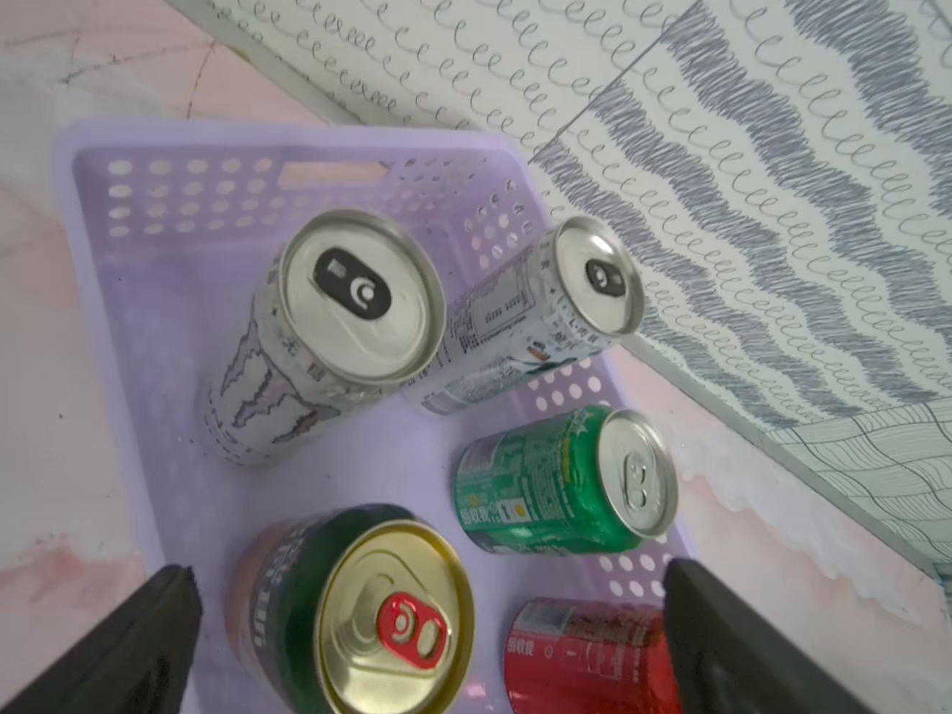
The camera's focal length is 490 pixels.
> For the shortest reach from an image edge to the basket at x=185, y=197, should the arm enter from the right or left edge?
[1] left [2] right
1
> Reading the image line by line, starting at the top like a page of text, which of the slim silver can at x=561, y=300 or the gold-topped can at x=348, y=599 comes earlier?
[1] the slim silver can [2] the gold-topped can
1
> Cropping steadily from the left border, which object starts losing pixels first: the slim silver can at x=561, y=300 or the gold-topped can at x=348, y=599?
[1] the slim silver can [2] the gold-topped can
2
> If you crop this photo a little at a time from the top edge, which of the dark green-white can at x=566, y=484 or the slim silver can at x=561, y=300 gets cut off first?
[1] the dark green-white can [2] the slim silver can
2
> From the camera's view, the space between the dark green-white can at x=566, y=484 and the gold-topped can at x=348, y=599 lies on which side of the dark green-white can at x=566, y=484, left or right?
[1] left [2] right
1
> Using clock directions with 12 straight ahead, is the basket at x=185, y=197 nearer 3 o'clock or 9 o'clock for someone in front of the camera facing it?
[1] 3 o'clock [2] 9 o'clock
1
